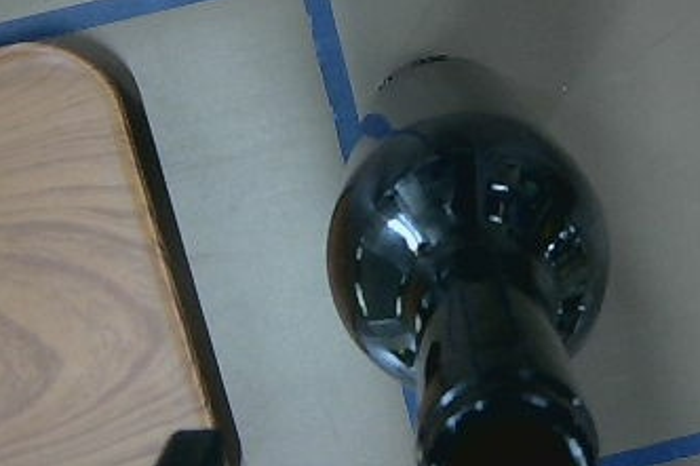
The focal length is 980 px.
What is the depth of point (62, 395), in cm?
40.8
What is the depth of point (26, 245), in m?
0.396
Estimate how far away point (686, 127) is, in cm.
40.3
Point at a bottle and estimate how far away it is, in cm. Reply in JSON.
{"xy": [464, 243], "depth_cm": 21.9}
